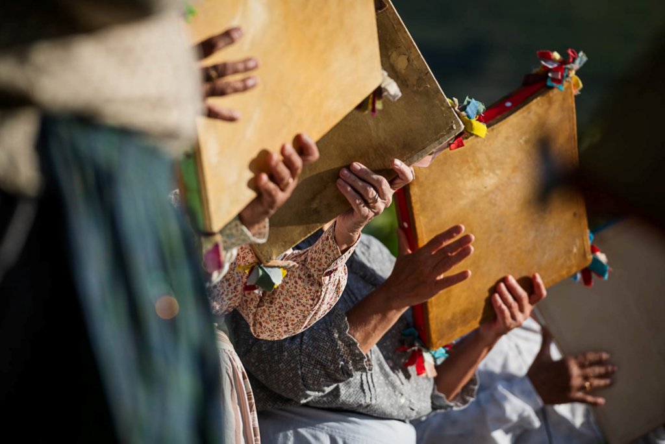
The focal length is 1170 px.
Looking at the colorful fabric ribbon at [422, 354] and the point at [301, 25], the one further back is the colorful fabric ribbon at [422, 354].
Along the camera's viewing axis, the point at [306, 101] is 149 cm out.
Along the camera's viewing axis, the point at [372, 140] is 170 cm out.
The camera is separated from the point at [45, 28] by 122 cm.
In the real scene, the colorful fabric ribbon at [422, 354] and the point at [301, 25] are separated by 85 cm, point to point.
